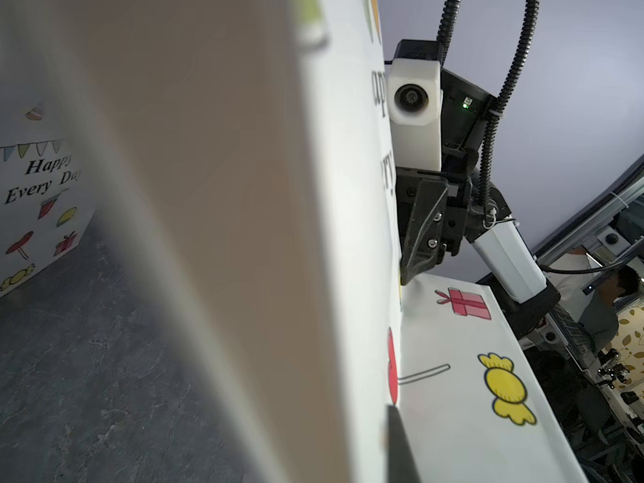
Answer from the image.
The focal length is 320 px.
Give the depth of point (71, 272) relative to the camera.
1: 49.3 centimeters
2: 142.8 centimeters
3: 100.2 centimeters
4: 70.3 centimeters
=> 1: 49.3 centimeters
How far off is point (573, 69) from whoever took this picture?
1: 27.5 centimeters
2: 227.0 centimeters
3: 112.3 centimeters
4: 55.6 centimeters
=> 4: 55.6 centimeters
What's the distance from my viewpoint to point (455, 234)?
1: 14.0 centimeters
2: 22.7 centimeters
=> 2: 22.7 centimeters
